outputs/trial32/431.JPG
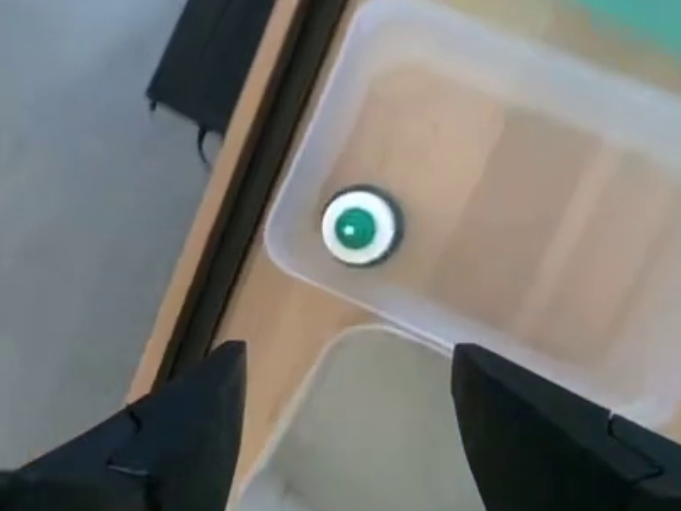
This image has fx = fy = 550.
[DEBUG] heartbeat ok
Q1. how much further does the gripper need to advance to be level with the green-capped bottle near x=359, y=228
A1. approx. 3.9 in

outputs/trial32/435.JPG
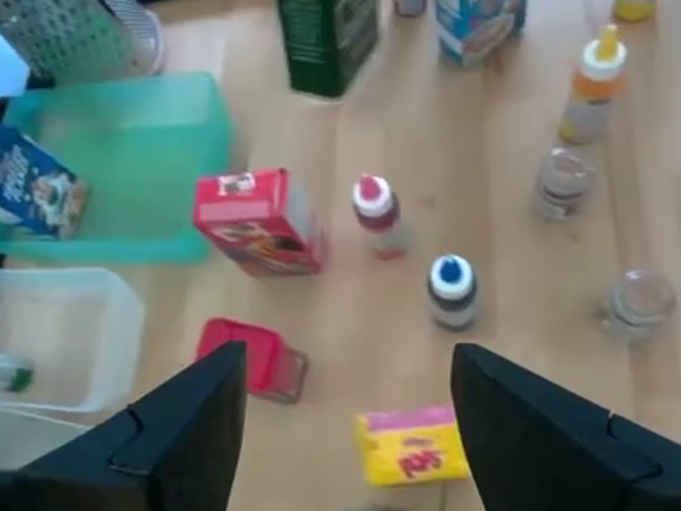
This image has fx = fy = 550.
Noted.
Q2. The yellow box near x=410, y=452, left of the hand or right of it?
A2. right

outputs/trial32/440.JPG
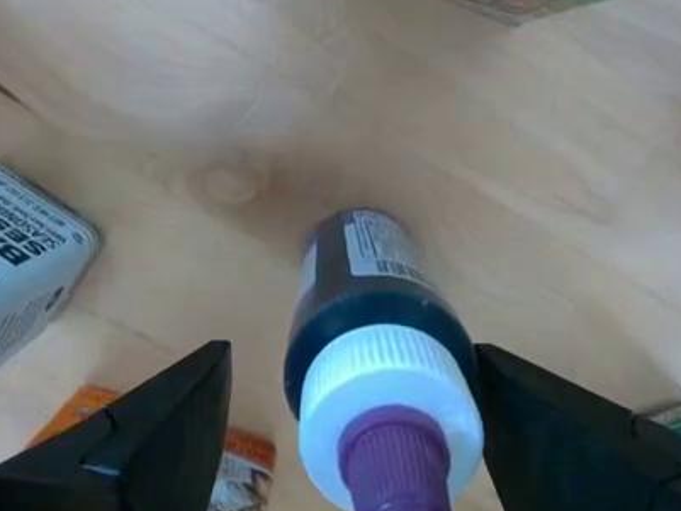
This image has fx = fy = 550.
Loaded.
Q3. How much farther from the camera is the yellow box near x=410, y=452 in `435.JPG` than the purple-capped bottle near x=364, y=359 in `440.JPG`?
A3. 9.2 in

